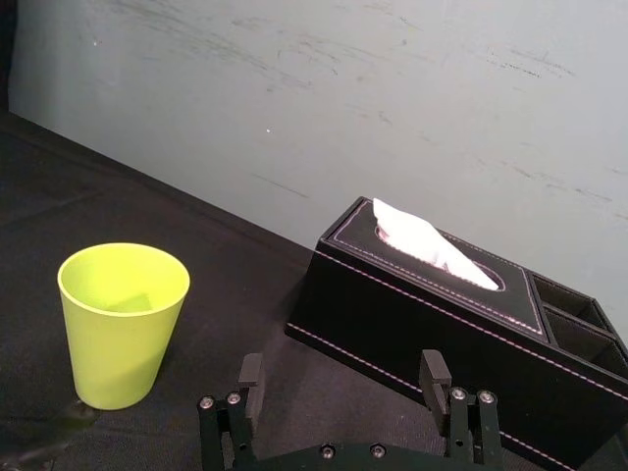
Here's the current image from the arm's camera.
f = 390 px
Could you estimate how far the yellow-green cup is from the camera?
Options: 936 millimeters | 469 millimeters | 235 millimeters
235 millimeters
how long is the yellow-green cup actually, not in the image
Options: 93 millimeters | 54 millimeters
93 millimeters
